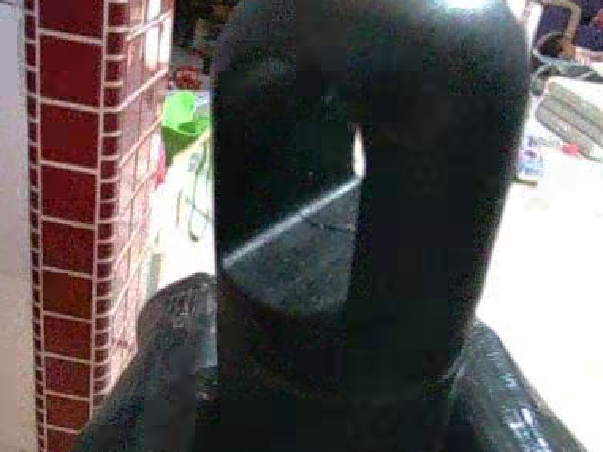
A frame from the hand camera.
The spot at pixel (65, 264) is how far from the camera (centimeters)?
54.3 centimeters.

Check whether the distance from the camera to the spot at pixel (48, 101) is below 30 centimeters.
No.

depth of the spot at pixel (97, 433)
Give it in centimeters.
6.1 centimeters.

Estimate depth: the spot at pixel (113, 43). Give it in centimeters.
45.4 centimeters.

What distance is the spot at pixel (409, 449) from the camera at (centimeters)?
6.4 centimeters.

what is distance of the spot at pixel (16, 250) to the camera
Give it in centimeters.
54.8 centimeters.

